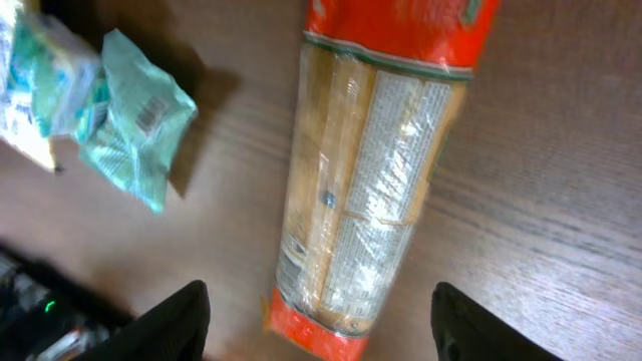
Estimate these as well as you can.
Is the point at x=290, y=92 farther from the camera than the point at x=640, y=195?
Yes

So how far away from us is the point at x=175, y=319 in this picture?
74 mm

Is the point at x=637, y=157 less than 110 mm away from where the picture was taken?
No

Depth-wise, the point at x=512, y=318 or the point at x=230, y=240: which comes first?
The point at x=512, y=318

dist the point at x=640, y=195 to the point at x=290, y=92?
189 mm

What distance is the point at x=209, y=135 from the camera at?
254 mm

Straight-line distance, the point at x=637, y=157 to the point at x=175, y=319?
196 mm

